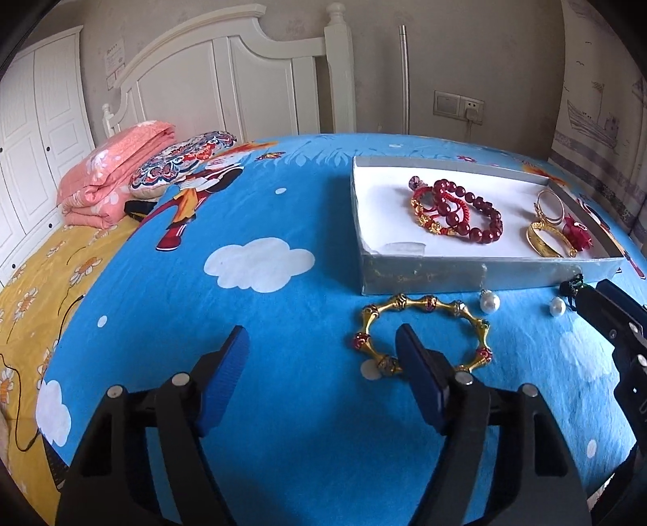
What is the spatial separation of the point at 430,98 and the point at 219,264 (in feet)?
2.674

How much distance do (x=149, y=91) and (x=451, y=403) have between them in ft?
4.757

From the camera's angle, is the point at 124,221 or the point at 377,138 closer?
the point at 377,138

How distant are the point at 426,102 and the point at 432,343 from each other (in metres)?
0.815

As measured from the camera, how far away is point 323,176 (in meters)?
0.294

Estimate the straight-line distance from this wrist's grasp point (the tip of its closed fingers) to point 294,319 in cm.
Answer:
2.2

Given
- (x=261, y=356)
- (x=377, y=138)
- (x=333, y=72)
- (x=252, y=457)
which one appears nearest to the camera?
(x=252, y=457)

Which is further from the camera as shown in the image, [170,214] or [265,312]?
[170,214]

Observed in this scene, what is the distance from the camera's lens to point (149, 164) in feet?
1.820

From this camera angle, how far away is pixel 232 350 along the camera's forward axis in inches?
3.67

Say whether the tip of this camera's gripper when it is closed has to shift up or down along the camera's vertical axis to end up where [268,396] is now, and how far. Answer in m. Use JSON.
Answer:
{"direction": "down", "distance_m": 0.030}

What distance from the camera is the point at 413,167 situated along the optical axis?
0.254m

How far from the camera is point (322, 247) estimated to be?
0.630ft

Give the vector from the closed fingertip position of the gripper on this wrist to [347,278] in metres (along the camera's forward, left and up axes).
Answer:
(0.035, -0.017, 0.027)

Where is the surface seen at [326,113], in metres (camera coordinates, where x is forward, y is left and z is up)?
(0.730, -0.014, 0.515)

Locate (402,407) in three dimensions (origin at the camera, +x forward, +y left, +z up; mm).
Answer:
(100, -38, -67)

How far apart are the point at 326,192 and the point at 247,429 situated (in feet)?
0.754

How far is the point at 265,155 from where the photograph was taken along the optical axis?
370 millimetres

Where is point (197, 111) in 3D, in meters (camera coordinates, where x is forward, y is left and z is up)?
(0.816, 0.536, 0.658)

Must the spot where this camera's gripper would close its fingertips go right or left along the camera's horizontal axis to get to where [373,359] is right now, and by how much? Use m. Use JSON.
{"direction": "right", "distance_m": 0.027}

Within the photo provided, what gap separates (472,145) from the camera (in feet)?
1.376

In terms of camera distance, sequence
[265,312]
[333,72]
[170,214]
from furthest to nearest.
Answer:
1. [333,72]
2. [170,214]
3. [265,312]

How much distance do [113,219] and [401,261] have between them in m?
0.991

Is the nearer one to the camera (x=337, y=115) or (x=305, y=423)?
(x=305, y=423)

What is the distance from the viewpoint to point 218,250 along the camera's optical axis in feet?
0.660

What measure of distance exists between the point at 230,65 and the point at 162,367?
998 millimetres

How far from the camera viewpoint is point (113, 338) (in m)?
0.134
